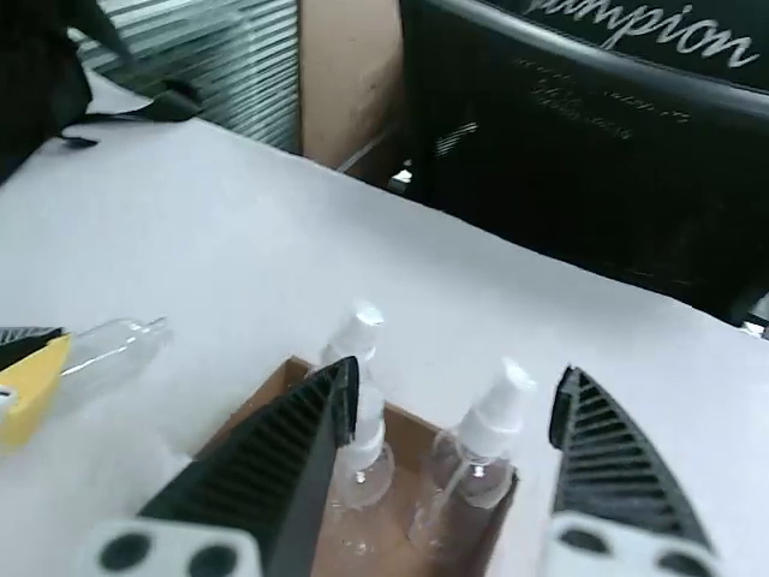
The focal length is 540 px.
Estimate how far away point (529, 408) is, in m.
0.39
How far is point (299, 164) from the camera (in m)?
0.58
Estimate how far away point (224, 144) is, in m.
0.59
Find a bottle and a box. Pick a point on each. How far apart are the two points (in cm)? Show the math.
Bottle: pixel (469, 471), depth ~ 24.9 cm
Box: pixel (410, 435), depth ~ 33.0 cm
Gap across the image ~ 2.5 cm
Depth gap = 33.0 - 24.9 = 8.1 cm
Distance = sqrt(gap across the image**2 + depth gap**2) = sqrt(2.5**2 + 8.1**2) = 8.5 cm
